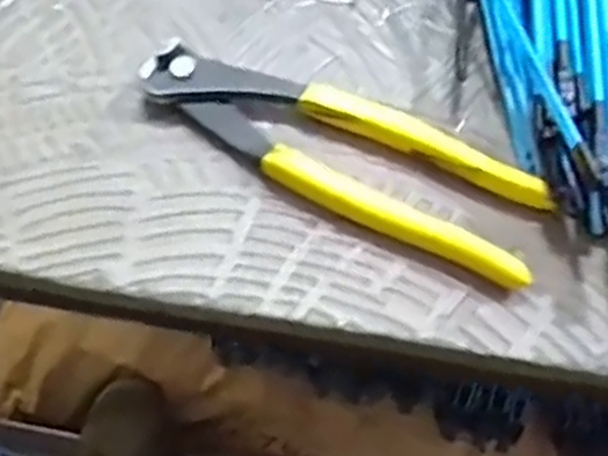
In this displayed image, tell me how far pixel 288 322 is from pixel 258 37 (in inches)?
5.03

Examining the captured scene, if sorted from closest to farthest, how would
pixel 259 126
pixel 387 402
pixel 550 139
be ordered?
pixel 550 139 < pixel 259 126 < pixel 387 402

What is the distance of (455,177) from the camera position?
31.1 cm

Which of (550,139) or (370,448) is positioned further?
(370,448)

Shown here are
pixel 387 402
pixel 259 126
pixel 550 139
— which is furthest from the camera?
pixel 387 402

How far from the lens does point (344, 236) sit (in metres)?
0.303

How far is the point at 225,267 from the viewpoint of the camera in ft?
0.971

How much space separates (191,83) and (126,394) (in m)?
0.604

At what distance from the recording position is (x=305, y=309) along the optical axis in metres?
0.289

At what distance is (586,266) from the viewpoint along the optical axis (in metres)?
0.296

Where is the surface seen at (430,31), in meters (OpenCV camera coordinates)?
(0.054, -0.085, 0.345)

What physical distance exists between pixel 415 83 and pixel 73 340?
0.639 meters

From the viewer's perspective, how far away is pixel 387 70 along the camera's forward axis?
1.107ft

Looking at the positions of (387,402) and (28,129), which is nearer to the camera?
(28,129)

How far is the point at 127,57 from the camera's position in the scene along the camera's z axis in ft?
1.117

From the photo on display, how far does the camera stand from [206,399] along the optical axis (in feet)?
2.859

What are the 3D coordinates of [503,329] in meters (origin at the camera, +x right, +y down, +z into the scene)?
(0.071, 0.036, 0.285)

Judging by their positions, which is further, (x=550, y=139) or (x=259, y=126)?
(x=259, y=126)

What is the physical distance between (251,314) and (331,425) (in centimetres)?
59.2

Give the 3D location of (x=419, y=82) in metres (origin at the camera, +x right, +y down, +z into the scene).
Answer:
(0.048, -0.060, 0.333)

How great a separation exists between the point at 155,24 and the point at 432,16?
0.120 meters

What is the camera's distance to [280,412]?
0.839 metres

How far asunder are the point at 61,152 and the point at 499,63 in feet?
0.588
